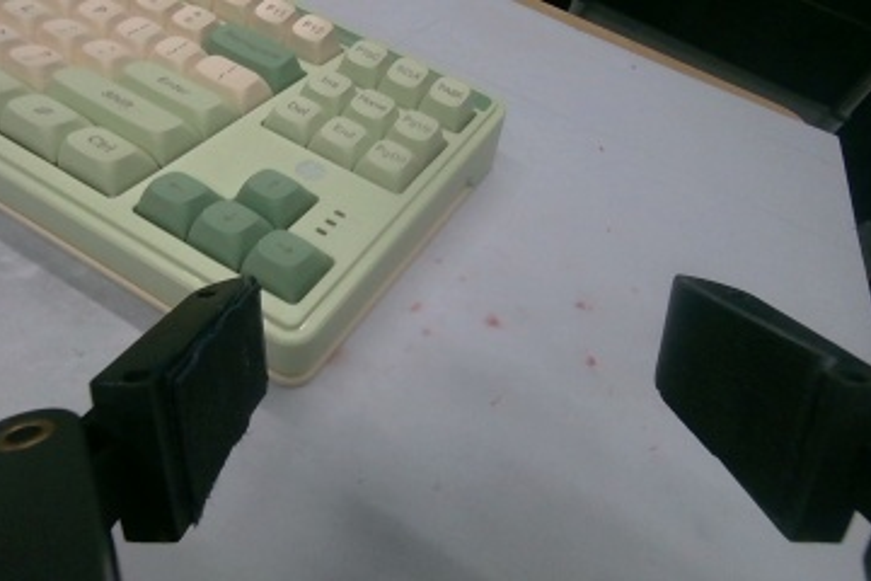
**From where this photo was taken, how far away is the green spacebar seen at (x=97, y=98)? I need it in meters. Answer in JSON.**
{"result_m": 0.168}

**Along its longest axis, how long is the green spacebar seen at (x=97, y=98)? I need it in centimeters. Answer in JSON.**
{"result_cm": 5.0}

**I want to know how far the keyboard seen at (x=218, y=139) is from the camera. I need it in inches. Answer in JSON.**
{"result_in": 7.0}

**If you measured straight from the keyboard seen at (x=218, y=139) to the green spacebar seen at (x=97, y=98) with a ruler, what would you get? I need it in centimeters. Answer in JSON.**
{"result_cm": 3.8}

